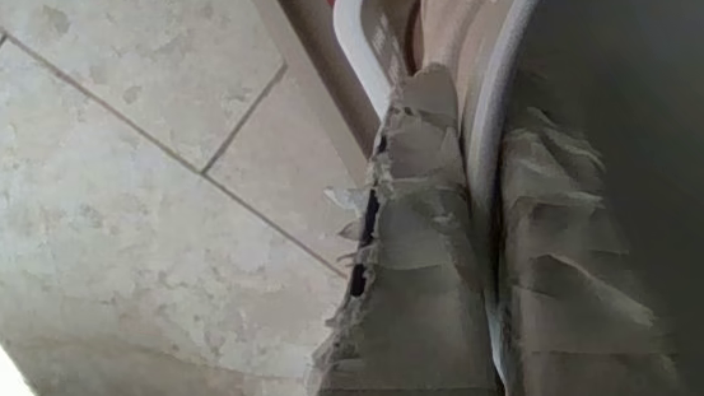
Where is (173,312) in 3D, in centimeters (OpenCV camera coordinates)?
(-14.9, 9.6, 71.6)

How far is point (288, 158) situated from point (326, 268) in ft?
0.33

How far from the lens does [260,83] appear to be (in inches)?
26.14

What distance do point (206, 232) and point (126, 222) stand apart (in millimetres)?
65

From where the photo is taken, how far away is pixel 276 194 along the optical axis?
0.69m

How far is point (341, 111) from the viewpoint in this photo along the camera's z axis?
0.55 metres

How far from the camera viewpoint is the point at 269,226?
69.6 cm

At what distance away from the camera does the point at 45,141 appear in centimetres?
67.7

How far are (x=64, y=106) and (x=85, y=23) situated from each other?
0.07 m

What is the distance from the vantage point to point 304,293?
71.1 centimetres

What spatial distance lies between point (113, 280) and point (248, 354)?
129mm

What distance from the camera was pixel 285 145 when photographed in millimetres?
678

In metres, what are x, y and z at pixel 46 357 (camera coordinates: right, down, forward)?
(-0.257, 0.134, 0.725)

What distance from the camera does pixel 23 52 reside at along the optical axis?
0.66m

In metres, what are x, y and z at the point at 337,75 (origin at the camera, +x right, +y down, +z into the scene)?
(-0.009, -0.083, 0.558)

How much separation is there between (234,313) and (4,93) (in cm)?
25.6

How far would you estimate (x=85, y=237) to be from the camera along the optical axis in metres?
0.70
